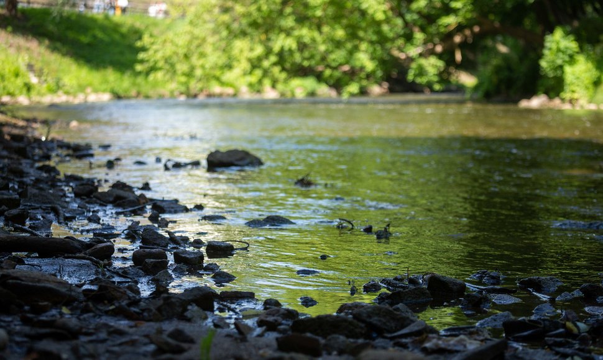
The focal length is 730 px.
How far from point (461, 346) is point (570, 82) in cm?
2660

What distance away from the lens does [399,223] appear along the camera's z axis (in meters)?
7.50

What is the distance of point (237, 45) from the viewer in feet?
100

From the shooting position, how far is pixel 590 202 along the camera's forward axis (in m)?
8.78

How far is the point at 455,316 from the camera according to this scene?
4.53 m

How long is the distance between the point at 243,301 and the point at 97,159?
28.0ft

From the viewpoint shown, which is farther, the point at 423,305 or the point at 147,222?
the point at 147,222

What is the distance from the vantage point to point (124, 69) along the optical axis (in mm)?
38281

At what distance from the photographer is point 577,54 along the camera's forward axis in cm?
2842

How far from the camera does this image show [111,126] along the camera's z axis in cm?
1944

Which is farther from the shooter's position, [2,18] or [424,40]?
[2,18]

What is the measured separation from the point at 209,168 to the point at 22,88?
72.6ft

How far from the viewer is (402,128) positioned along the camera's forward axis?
62.3 feet

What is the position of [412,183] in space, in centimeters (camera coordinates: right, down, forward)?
(157, 5, 1027)

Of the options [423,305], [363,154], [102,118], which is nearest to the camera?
[423,305]

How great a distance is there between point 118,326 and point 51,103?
27.5 m

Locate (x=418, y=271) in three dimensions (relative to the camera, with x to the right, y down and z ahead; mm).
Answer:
(897, 702, 5562)

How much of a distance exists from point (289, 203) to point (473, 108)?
1985 centimetres

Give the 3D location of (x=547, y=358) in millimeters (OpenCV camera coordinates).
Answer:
(1255, 912, 3707)

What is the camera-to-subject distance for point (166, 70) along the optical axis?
1297 inches

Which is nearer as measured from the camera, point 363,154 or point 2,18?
point 363,154

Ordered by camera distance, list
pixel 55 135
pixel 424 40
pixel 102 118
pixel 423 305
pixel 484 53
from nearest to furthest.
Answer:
pixel 423 305, pixel 55 135, pixel 102 118, pixel 424 40, pixel 484 53

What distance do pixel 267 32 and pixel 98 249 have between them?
88.5ft
